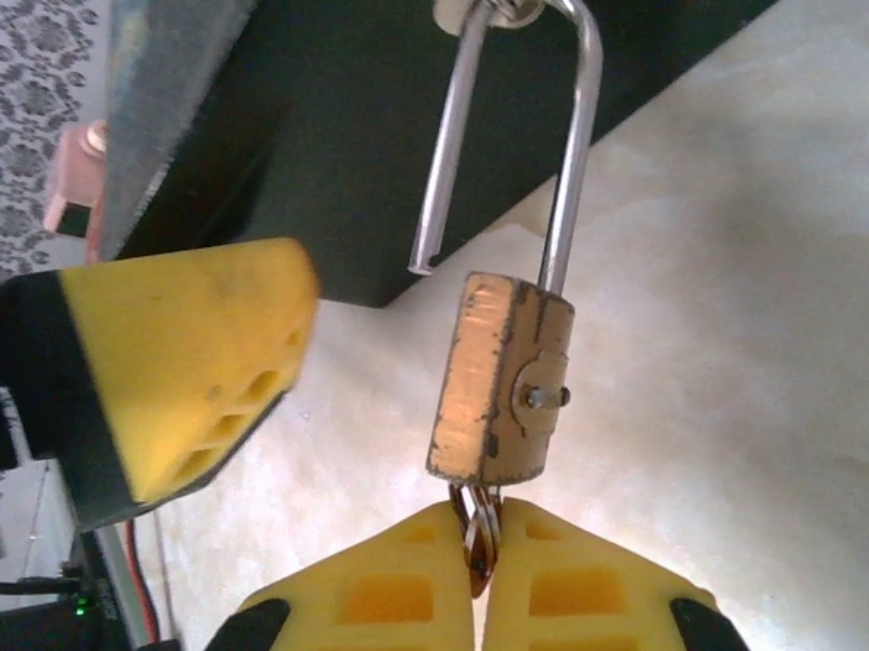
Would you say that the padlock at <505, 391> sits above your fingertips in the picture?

yes

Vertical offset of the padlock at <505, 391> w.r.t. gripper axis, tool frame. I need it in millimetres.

up 31

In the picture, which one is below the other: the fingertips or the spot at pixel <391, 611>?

the spot at pixel <391, 611>

